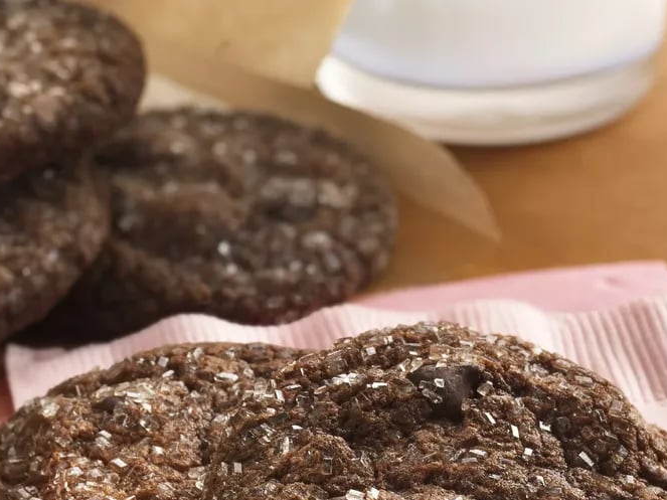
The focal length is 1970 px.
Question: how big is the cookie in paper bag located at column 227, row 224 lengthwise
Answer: About 0.069 m.

